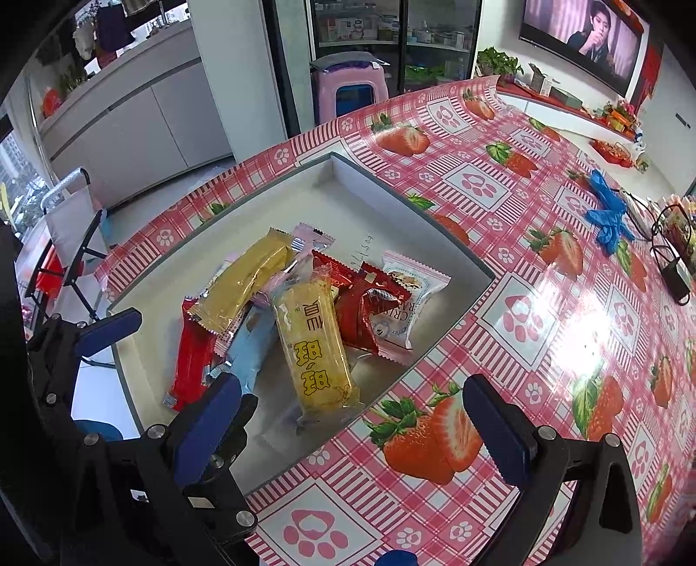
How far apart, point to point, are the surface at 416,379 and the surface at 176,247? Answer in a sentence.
In the real scene, the surface at 416,379 and the surface at 176,247 are separated by 23.4cm, point to point.
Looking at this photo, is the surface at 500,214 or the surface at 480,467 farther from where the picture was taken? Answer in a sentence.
From the camera's viewpoint, the farther of the surface at 500,214 and the surface at 480,467 is the surface at 500,214.
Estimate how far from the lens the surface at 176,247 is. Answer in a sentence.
From the viewpoint of this photo, the surface at 176,247 is 20.6cm away.
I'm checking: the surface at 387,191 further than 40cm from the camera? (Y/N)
N.
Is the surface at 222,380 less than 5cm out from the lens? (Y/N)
N.
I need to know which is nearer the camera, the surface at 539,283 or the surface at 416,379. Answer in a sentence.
The surface at 539,283 and the surface at 416,379 differ in depth, and the closer of them is the surface at 416,379.
